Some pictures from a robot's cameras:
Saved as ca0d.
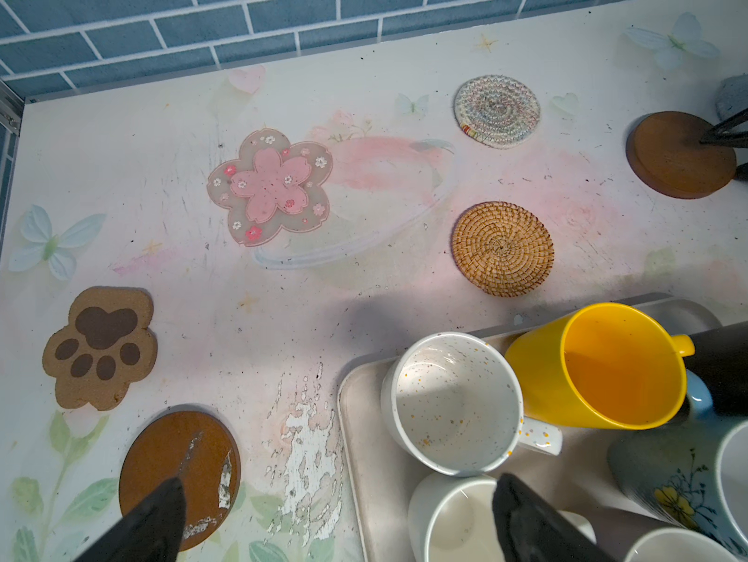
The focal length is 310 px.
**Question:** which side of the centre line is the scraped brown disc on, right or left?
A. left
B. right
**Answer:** A.

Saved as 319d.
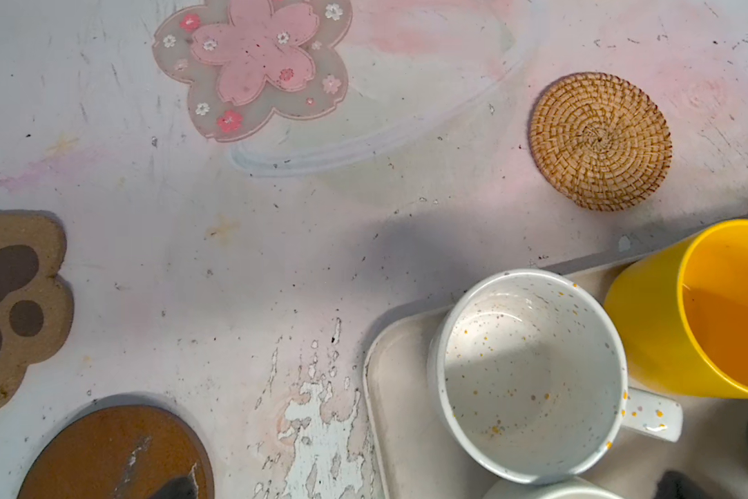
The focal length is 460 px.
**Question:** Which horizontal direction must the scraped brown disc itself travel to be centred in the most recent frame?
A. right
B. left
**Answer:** A.

